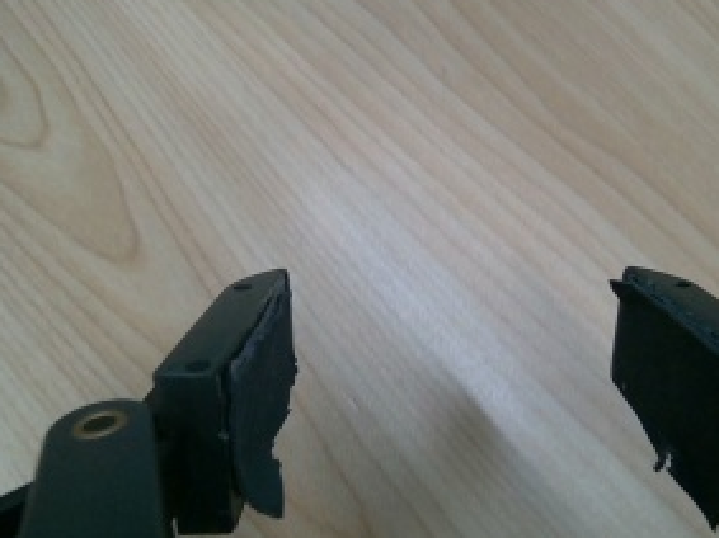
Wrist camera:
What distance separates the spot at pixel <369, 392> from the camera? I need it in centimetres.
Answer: 12.5cm
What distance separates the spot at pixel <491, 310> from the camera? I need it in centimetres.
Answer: 13.8cm
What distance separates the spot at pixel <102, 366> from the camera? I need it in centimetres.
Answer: 11.8cm
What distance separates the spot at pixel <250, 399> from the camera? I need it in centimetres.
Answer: 7.5cm
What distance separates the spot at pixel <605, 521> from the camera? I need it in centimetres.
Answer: 12.1cm
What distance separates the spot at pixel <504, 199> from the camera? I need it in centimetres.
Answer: 15.2cm
